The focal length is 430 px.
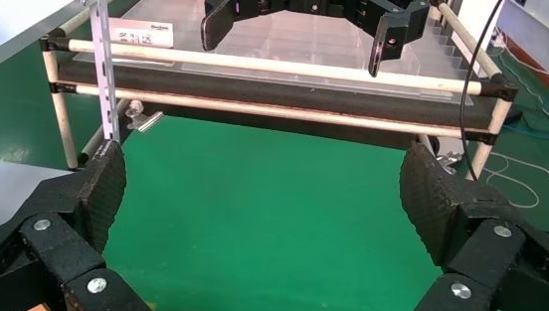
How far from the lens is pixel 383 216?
68.6 centimetres

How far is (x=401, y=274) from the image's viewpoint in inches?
23.66

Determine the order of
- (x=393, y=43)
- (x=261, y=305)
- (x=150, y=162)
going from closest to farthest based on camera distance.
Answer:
(x=393, y=43), (x=261, y=305), (x=150, y=162)

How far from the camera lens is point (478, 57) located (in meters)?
1.10

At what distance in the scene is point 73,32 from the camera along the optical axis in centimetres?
111.3

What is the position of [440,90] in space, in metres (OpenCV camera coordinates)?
(0.387, -0.153, 1.041)

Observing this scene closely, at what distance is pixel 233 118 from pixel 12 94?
200.9cm

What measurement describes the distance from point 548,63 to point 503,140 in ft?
3.28

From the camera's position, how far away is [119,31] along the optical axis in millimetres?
1078

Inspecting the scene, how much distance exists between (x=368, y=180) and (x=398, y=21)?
505 millimetres

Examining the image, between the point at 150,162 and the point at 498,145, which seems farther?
the point at 498,145

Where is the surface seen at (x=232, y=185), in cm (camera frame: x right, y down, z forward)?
(-7.0, 4.8, 70.5)

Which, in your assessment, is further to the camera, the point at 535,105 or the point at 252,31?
the point at 535,105

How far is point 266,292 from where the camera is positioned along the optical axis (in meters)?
0.55

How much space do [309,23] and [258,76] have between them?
371 mm

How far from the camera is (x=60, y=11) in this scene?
534 mm

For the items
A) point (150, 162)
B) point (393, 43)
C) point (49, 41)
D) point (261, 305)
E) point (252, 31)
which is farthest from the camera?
point (252, 31)

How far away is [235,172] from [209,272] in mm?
206

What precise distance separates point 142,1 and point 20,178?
0.77 meters

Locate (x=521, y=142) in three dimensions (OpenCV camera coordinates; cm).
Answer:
(135.1, -7.5, 247.3)

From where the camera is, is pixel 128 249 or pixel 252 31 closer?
pixel 128 249

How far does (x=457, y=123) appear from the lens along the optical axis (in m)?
1.01

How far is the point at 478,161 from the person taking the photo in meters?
1.05
